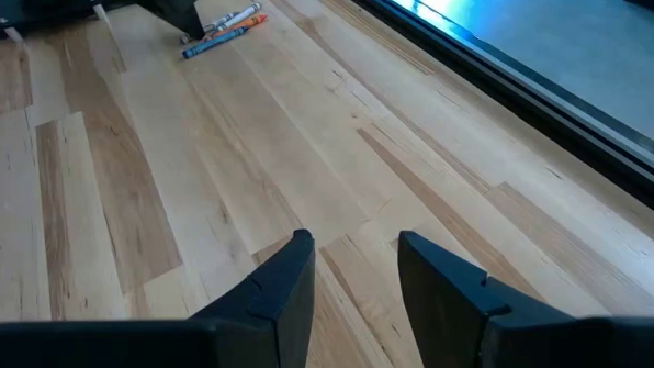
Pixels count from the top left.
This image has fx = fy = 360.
(1) depth of the surface at (375, 176)
[A] 298 millimeters
[B] 151 millimeters
[C] 1151 millimeters
[D] 585 millimeters
Solution: A
(2) How much distance lies between the surface at (370, 54) and the surface at (334, 124), point to point?
[A] 216 millimeters
[B] 125 millimeters
[C] 72 millimeters
[D] 375 millimeters
Solution: B
(3) From where this photo was taken, how far away is the surface at (530, 302)?
[A] 300 millimeters
[B] 63 millimeters
[C] 138 millimeters
[D] 653 millimeters
Solution: B
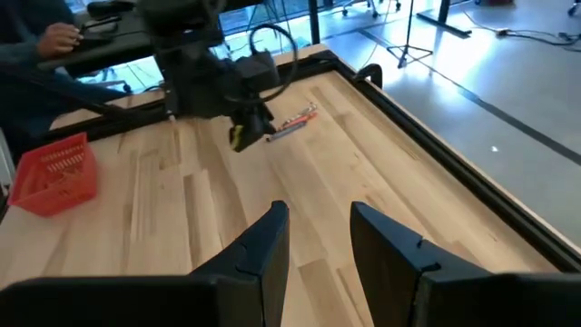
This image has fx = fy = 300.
(4) depth of the surface at (355, 41)
[A] 2975 millimeters
[B] 1614 millimeters
[C] 875 millimeters
Solution: A
(5) How much distance lies between the surface at (355, 41) and the surface at (172, 133), point to point?
[A] 3940 millimeters
[B] 5640 millimeters
[C] 8075 millimeters
[D] 2752 millimeters
Solution: D
(6) From where this photo was taken, how far away is the surface at (292, 84)?
[A] 1518 millimeters
[B] 3153 millimeters
[C] 731 millimeters
[D] 6547 millimeters
Solution: C
